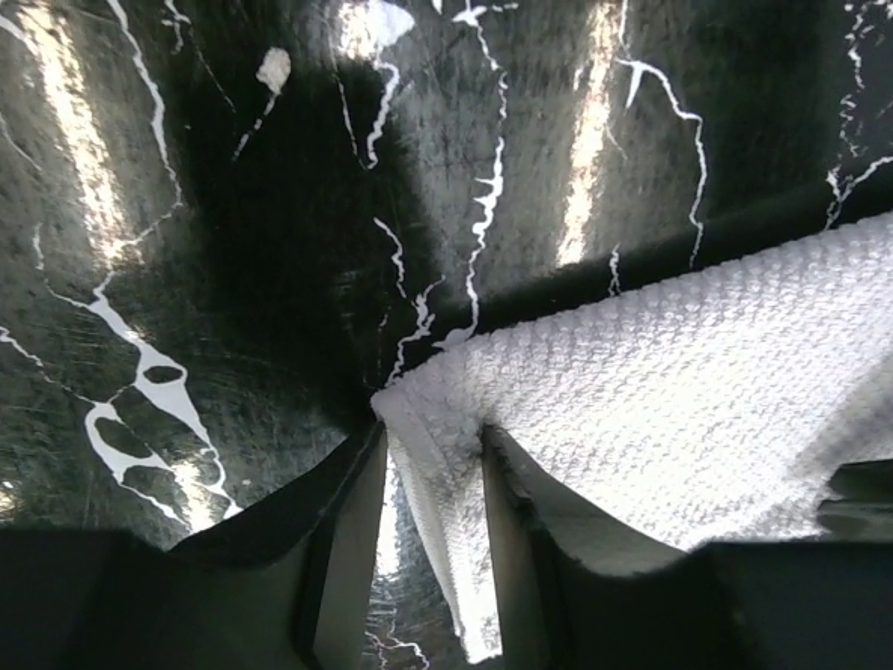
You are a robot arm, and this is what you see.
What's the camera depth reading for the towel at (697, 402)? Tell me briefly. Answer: Maybe 0.164 metres.
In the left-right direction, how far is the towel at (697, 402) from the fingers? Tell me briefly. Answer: Something like 0.075 metres right.
